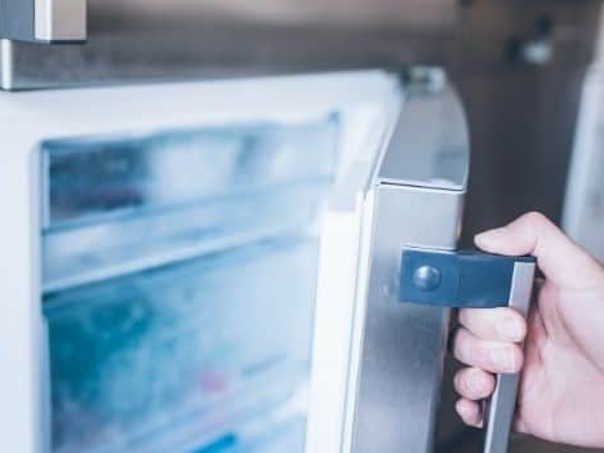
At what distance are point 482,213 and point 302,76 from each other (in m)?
0.63

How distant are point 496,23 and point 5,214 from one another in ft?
3.17

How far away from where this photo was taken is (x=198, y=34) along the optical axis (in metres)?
0.70

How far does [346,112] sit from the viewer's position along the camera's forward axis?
984 mm

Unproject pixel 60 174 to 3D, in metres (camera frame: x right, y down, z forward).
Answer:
(-0.24, -0.05, 0.82)

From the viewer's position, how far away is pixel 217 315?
1135mm

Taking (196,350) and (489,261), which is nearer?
(489,261)

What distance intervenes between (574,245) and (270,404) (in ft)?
1.99

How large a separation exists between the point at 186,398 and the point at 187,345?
7 centimetres

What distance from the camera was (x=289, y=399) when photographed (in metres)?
1.17

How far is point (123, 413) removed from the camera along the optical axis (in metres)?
1.06

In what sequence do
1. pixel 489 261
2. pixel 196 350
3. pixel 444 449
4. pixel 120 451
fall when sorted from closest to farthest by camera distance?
1. pixel 489 261
2. pixel 120 451
3. pixel 196 350
4. pixel 444 449

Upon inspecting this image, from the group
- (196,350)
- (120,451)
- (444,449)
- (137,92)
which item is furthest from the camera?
(444,449)

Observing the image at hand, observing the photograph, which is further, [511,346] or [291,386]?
[291,386]

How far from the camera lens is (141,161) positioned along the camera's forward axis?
943 mm

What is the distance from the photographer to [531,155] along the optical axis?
1.52 m

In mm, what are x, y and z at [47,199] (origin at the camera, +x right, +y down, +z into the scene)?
(-219, -23, 709)

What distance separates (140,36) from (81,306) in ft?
1.15

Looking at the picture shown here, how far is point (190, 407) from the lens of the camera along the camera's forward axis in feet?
3.58

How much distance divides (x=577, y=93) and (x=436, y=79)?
2.49ft

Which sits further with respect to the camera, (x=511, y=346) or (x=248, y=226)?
(x=248, y=226)

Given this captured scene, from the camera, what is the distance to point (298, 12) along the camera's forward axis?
807mm

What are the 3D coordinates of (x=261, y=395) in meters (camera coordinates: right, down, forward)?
(-0.06, 0.24, 1.15)
